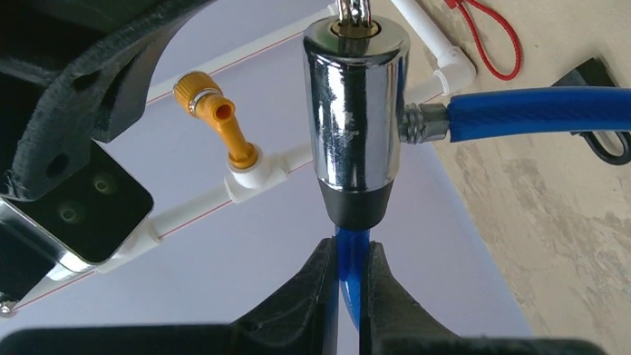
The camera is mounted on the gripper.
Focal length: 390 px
> For my lab report, what is the width of the chrome cylinder at column 355, row 66? Use millimetres. Answer in a sentence.
Side to side, the width of the chrome cylinder at column 355, row 66 is about 23mm.
